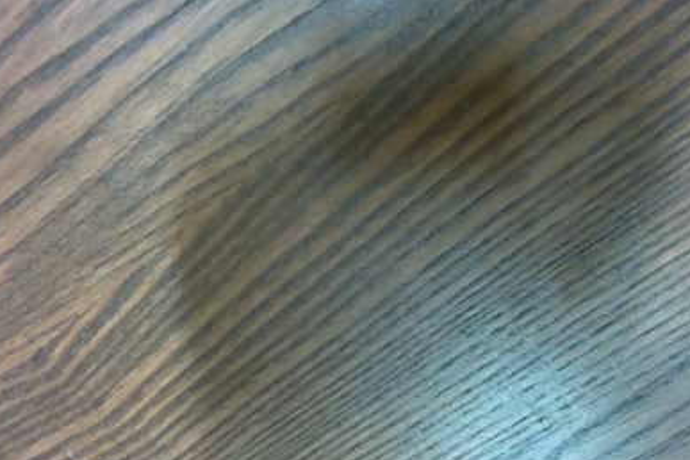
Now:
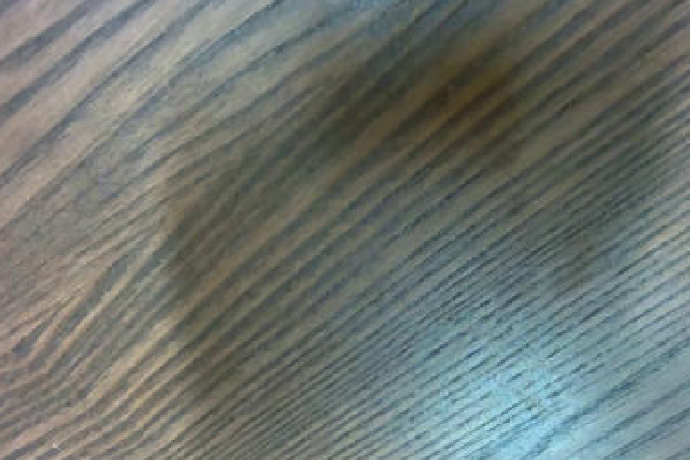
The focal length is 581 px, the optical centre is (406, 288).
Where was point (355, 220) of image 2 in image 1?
[370, 234]
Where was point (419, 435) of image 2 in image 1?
[431, 447]
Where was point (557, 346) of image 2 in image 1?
[568, 359]
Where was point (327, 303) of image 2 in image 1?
[340, 316]
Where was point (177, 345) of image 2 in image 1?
[192, 355]
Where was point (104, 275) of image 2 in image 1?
[121, 286]
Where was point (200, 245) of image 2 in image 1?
[216, 257]
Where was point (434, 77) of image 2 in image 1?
[449, 94]
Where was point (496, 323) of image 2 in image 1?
[508, 336]
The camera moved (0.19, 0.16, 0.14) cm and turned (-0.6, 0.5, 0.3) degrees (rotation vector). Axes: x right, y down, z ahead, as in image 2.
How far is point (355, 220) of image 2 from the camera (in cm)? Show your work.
Same point in image 1: (370, 234)
Lens distortion: small
Without the rotation = (370, 234) rotated by (0.6, -0.5, -0.3) degrees = (365, 228)
Disparity in x = 365 - 355 = 10 px
Pixels from centre = 365 - 406 = -41 px
Depth = (focal length × move right - pixels from centre × move ahead) / disparity = (581 × 0.19 - (-41) × 0.14) / 10 = (110.39 - (-5.74)) / 10 = 116.13 / 10 = 11.6 cm
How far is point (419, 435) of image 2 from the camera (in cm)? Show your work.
Same point in image 1: (431, 447)
Lens distortion: small
Without the rotation = (431, 447) rotated by (0.6, -0.5, -0.3) degrees = (427, 440)
Disparity in x = 427 - 419 = 8 px, too small to triangulate
Estimated depth ≈ 14.6 cm
